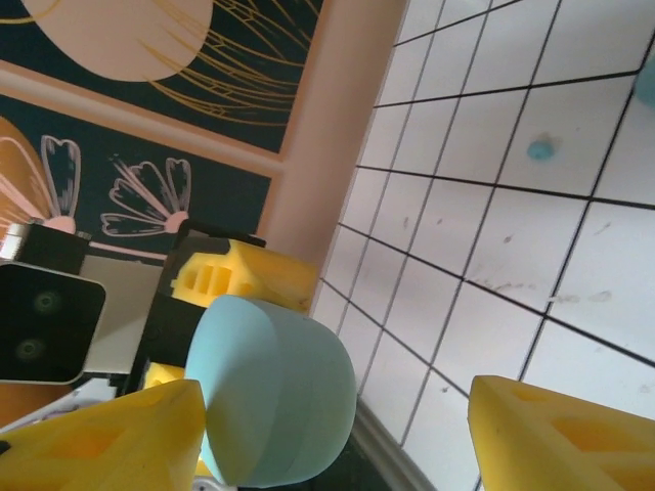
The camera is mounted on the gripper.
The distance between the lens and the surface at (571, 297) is three hundred fifteen millimetres.
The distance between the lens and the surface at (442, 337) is four hundred twenty-nine millimetres.
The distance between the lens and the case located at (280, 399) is eighty-two millimetres.
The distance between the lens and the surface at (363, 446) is four hundred ninety-nine millimetres.
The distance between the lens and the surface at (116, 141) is six hundred four millimetres.
